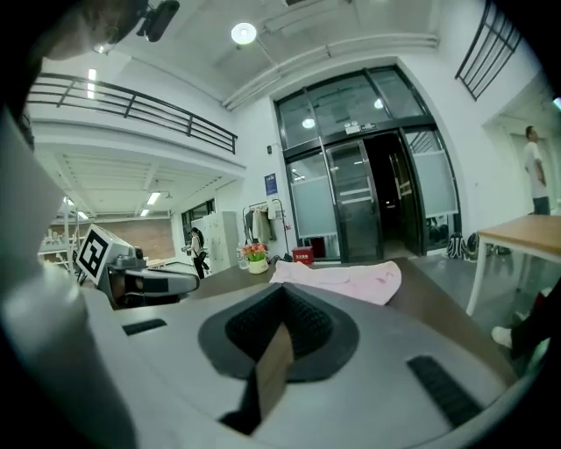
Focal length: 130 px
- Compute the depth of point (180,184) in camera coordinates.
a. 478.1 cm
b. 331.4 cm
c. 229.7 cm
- b
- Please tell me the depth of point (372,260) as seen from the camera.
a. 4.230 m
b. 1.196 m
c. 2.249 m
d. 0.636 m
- c
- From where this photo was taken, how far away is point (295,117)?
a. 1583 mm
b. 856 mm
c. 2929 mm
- c
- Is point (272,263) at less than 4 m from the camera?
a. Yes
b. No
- a
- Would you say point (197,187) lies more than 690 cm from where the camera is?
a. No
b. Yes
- a
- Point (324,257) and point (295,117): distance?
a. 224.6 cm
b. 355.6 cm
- b
